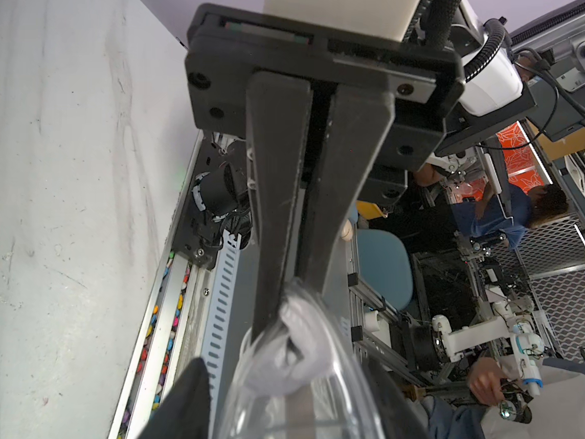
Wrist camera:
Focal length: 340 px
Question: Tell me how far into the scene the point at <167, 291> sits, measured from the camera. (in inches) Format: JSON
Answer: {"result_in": 16.9}

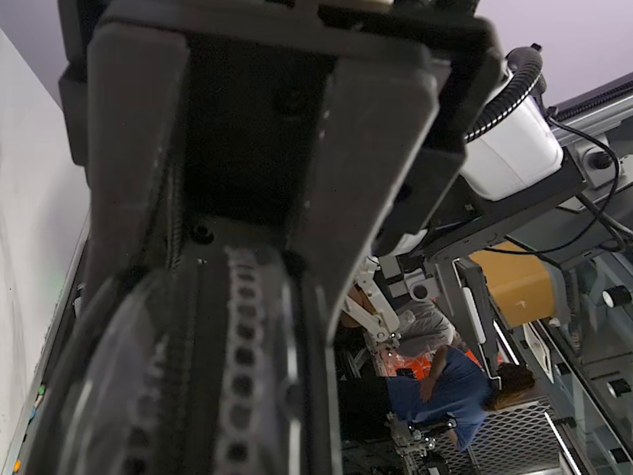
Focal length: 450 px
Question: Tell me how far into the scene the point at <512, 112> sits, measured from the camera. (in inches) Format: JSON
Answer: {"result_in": 12.5}

